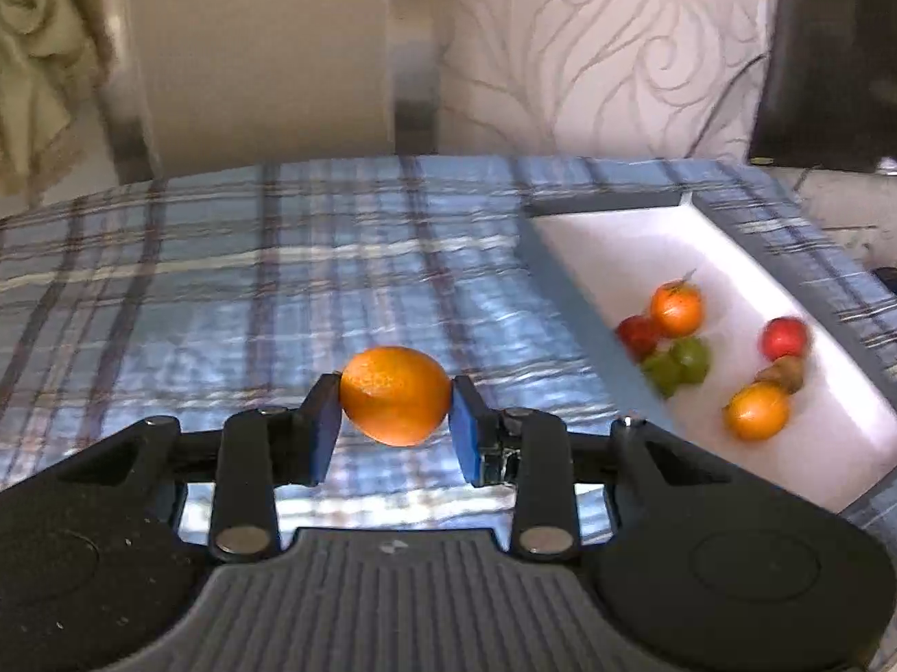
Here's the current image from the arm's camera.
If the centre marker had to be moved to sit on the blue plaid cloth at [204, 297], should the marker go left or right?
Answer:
Left.
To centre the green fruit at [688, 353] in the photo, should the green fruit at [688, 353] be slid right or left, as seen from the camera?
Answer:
Left.
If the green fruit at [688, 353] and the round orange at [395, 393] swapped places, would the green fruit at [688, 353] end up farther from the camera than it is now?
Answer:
No.
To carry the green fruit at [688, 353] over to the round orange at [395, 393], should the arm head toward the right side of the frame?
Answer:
No.
